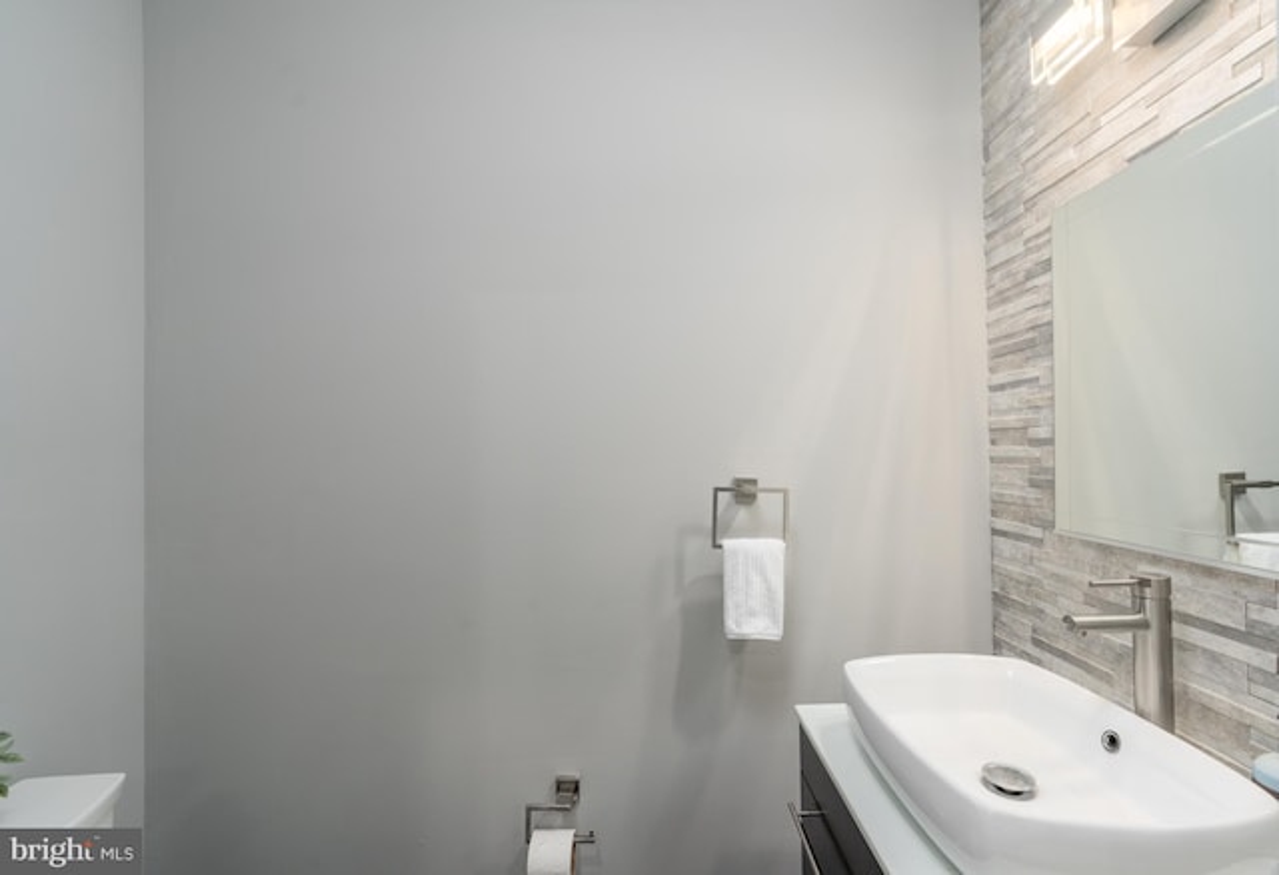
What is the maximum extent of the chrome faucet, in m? 0.28
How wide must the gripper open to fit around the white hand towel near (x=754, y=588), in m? 0.14
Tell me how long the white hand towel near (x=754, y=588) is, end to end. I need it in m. 0.24
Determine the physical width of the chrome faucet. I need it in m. 0.18
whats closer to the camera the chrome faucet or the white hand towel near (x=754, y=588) chrome faucet
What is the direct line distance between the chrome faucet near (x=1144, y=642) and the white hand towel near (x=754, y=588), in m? 0.74
